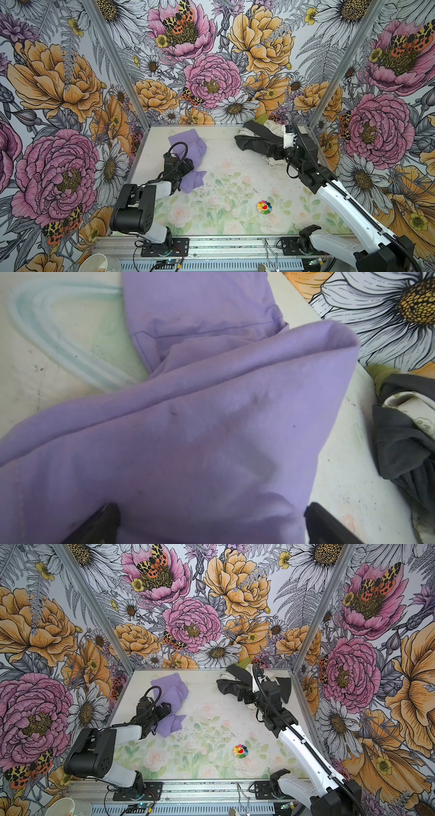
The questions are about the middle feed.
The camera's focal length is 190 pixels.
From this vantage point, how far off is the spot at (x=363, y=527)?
0.267m
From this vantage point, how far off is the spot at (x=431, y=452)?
0.321m
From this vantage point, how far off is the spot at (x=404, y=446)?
0.313m
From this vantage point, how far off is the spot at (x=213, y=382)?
0.110m
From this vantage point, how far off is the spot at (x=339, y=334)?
0.126m
